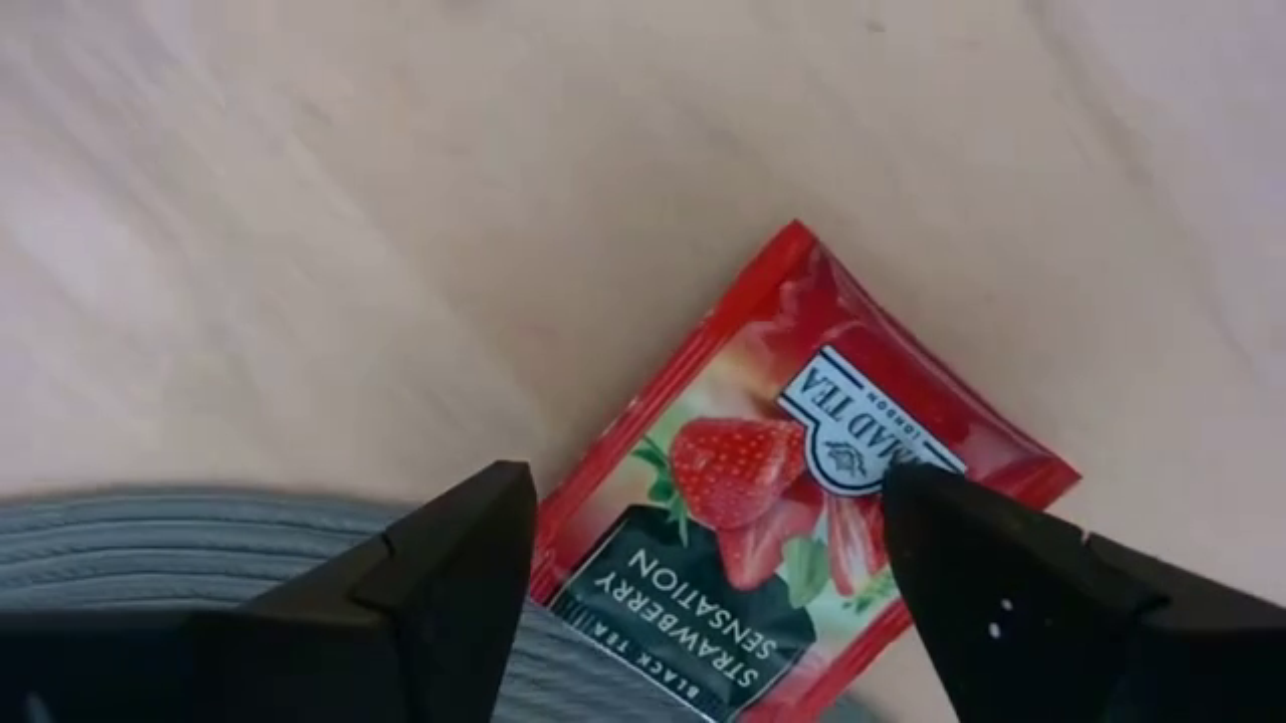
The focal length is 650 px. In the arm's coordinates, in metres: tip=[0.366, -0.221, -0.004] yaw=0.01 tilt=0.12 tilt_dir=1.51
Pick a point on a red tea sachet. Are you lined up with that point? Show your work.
Red tea sachet: at (790, 509)
Spot straight below the gripper: (710, 477)
Error right in the picture: about 0.010 m
Error up in the picture: about 0.000 m
Picture right, in the arm's axes = (cos(yaw), sin(yaw)) = (cos(0.01), sin(0.01)) = (1.000, 0.010)
Picture up, in the arm's axes = (-sin(yaw), cos(yaw)) = (-0.010, 1.000)
Move = error right * picture right + error up * picture up = 0.010 * (1.000, 0.010) + 0.000 * (-0.010, 1.000) = (0.010, 0.000) m
Goal = tip + move = (0.366, -0.221) + (0.010, 0.000) = (0.376, -0.221) m
Length of the move = sqrt(0.010^2 + 0.000^2) = 0.010 m
Lined up (within 0.02 m)? 0.010 < 0.02, so yes
